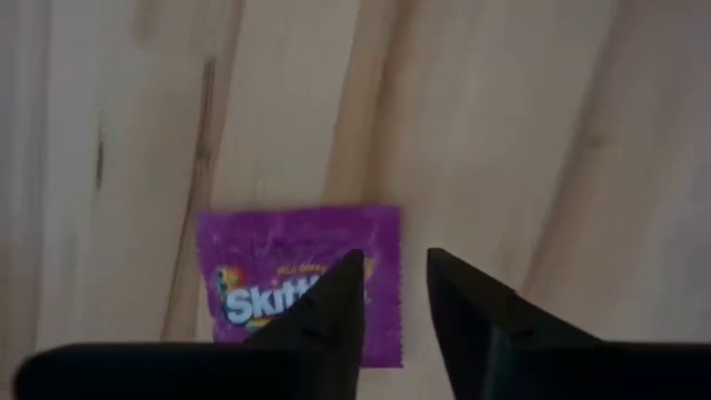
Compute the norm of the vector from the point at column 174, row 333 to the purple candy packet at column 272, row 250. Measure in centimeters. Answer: 6.1 centimetres
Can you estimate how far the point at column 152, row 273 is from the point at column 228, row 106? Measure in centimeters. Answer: 8.0 centimetres
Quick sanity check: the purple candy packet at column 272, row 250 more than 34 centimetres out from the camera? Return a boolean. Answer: False
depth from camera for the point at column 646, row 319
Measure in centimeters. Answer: 15.7 centimetres
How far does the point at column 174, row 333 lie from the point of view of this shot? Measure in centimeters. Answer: 16.0 centimetres
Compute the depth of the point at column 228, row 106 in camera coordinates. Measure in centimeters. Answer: 14.1 centimetres
